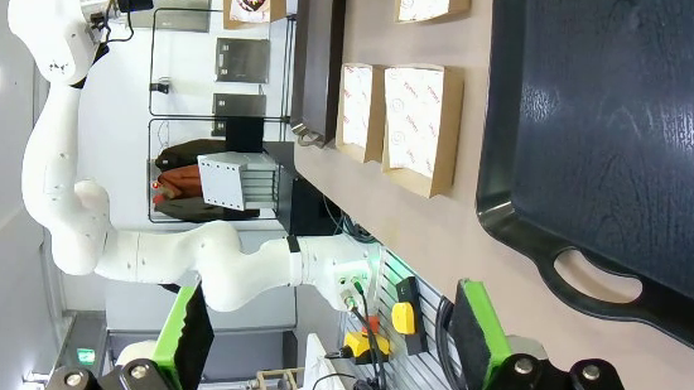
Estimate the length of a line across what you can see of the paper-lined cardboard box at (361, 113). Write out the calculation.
Real size ~ 15.2 cm
Edge pixels: (357, 160), (366, 65)
Size in the image = sqrt((366 - 357)**2 + (160 - 65)**2) = 95 px
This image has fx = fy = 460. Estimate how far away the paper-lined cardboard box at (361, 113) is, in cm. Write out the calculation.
Depth = focal length * real size / size in the image = 460 * 15.2 / 95 = 73.6 cm
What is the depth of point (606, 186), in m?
0.287
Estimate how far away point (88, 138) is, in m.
4.000
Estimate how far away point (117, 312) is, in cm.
430.5
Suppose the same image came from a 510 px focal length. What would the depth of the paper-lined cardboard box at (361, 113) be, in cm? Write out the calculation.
Depth = focal length * real size / size in the image = 510 * 15.2 / 95 = 81.6 cm
